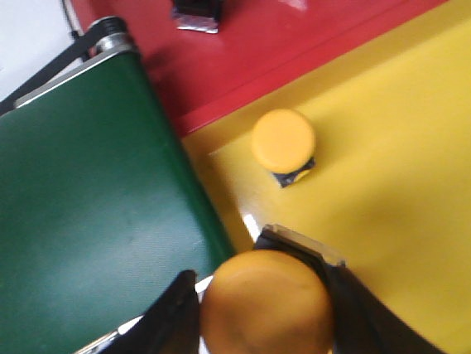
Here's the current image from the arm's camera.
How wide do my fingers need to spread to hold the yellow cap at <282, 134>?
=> 37 mm
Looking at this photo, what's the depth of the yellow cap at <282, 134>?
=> 236 mm
